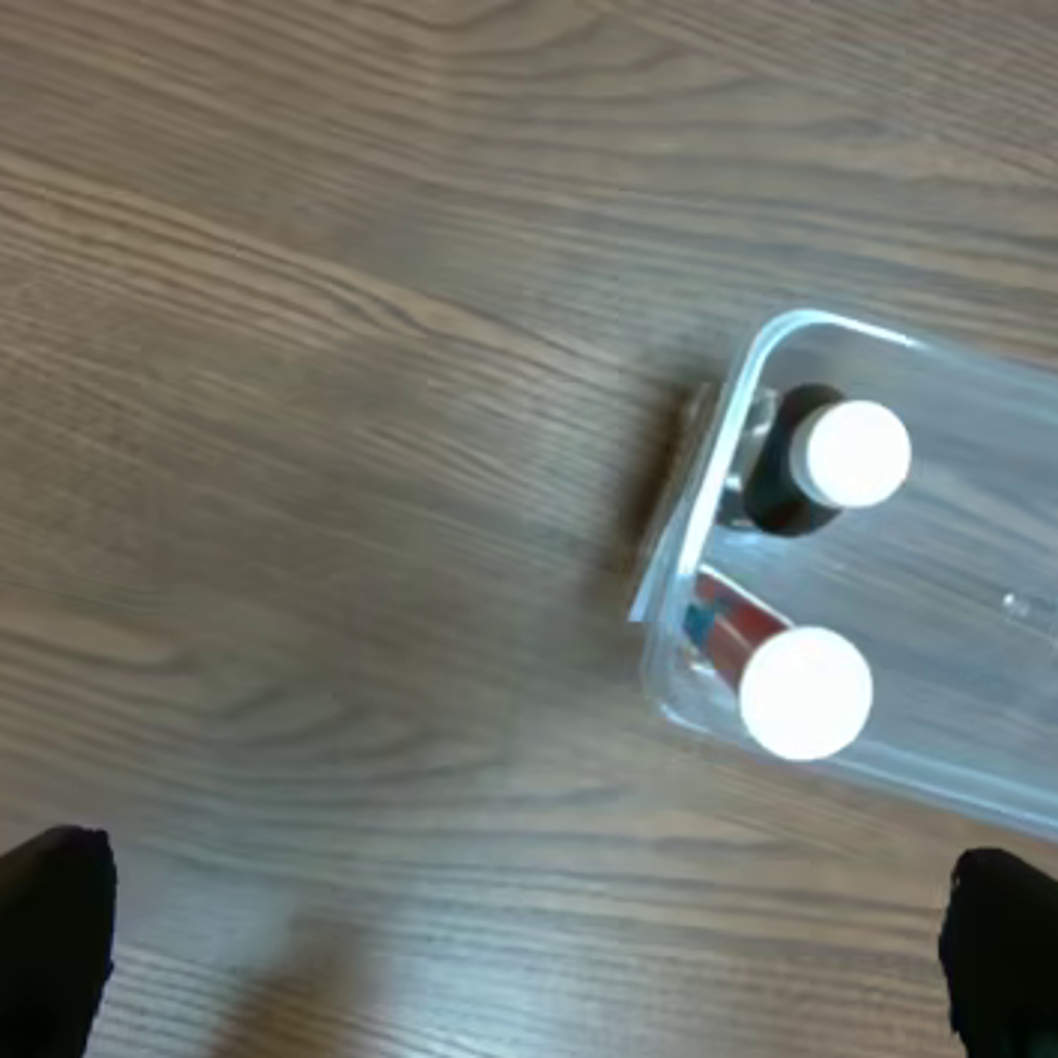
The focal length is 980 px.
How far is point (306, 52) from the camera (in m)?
0.365
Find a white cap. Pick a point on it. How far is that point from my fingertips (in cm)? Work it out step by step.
Where the fingertips would meet: pixel (517, 884), depth ≈ 9.5 cm
White cap: pixel (805, 697), depth ≈ 24.8 cm
Forward = object depth - fingertip depth = 24.8 - 9.5 = 15.3 cm
Right of the fingertips ≈ 7.2 cm
Down from the fingertips ≈ 0.6 cm
Straight-line distance = √(forward² + right² + down²) = √(15.3² + 7.2² + 0.6²) = 16.9 cm
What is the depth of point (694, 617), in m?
0.312
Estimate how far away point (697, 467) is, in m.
0.374
